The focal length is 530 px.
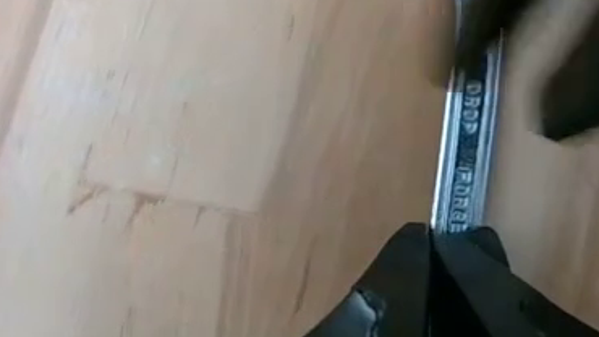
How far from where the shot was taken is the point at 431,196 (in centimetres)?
10.5

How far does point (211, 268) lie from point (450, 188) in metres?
0.05

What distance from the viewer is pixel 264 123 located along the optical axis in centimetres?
10.7

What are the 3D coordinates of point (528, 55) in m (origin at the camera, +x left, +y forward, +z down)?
(-0.047, 0.103, -0.023)

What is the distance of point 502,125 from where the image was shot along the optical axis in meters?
0.10

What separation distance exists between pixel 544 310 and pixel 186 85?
7.8cm

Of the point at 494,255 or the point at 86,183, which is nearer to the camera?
the point at 494,255

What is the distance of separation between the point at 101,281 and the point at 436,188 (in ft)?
0.23

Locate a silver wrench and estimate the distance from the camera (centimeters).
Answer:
(463, 125), 10.5 centimeters

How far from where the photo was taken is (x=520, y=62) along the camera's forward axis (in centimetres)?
10.3

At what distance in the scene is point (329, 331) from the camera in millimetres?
63

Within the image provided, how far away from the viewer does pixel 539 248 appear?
0.333ft

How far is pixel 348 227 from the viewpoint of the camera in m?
0.11

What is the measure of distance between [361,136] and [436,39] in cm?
2.6

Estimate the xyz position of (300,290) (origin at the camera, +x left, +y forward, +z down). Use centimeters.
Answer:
(-0.1, 10.6, 2.4)

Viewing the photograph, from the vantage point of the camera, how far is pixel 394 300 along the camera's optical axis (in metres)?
0.07
